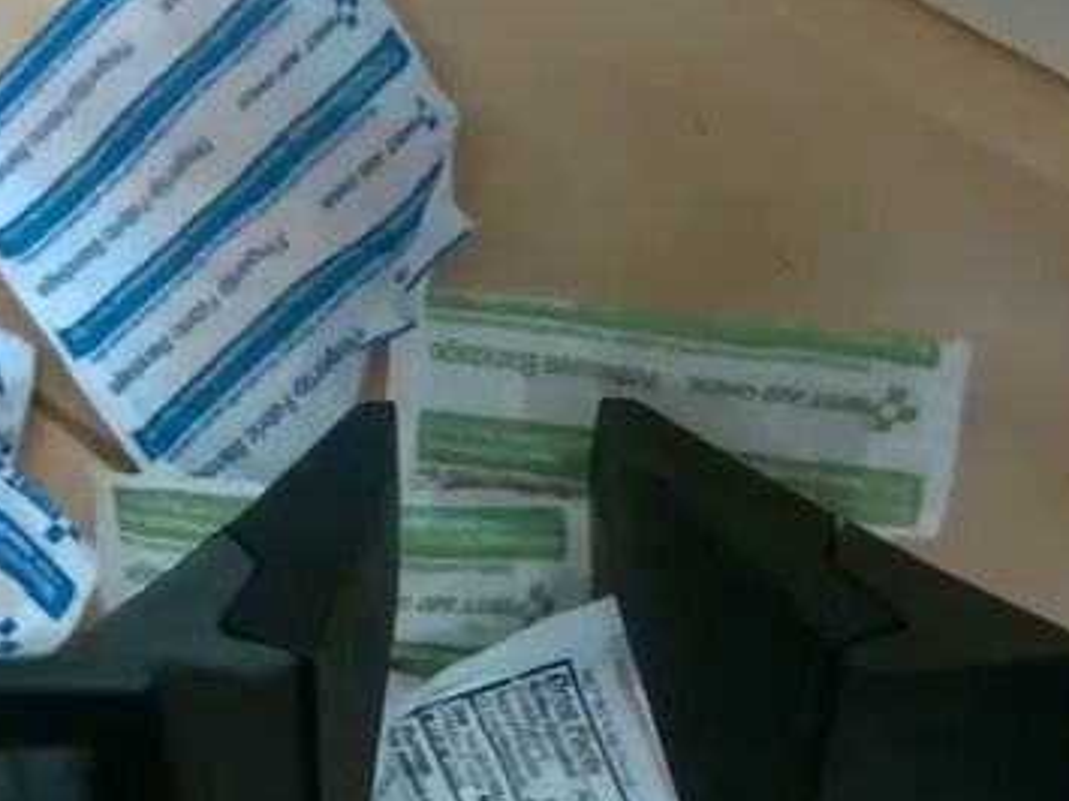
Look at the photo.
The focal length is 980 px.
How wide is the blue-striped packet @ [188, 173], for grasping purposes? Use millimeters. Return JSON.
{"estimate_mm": 59}

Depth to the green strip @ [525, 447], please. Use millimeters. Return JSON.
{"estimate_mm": 112}

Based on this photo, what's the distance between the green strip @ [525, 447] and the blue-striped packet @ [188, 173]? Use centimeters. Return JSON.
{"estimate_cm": 5.3}

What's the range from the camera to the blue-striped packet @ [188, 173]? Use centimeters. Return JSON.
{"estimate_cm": 12.1}

